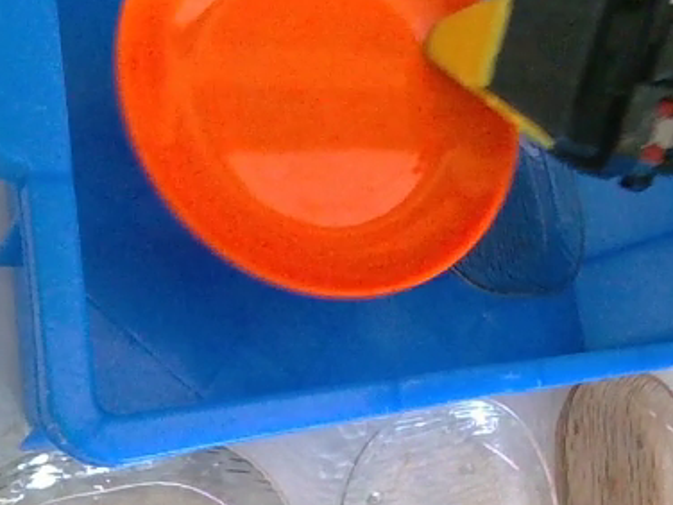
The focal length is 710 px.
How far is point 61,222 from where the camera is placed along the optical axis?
0.182 meters

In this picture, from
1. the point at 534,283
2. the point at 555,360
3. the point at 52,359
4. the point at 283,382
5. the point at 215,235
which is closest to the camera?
the point at 52,359

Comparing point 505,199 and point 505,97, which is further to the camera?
point 505,199

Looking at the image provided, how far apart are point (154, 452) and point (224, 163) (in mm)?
107

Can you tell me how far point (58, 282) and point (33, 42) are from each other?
0.066 meters

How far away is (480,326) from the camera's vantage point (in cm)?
39.0

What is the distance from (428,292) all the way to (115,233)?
167 millimetres

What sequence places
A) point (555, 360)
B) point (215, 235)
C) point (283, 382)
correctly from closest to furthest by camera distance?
1. point (215, 235)
2. point (555, 360)
3. point (283, 382)

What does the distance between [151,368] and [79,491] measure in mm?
53

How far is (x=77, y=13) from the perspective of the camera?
0.990ft

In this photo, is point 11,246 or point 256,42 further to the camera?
point 256,42

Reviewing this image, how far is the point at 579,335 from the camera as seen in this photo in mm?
437

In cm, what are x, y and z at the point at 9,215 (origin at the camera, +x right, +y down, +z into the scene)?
(-12.3, -1.4, 26.8)

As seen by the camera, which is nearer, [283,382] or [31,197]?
[31,197]

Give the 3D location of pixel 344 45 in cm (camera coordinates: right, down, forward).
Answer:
(0.3, -7.9, 27.5)

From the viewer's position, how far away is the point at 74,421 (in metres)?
0.169

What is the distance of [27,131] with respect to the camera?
7.22 inches

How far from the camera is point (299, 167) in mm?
260

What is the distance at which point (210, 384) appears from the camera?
0.290 m

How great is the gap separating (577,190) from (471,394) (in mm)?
239

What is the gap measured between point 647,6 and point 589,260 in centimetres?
22.0

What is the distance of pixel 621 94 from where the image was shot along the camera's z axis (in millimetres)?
243

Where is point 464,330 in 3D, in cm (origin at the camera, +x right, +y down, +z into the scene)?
(7.0, 4.3, 38.3)
